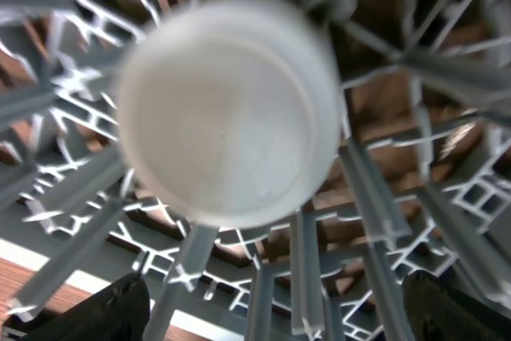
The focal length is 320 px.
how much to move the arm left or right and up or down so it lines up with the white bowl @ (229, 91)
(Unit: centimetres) 0.9 left and 5.7 up
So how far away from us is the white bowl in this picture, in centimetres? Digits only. 7.4
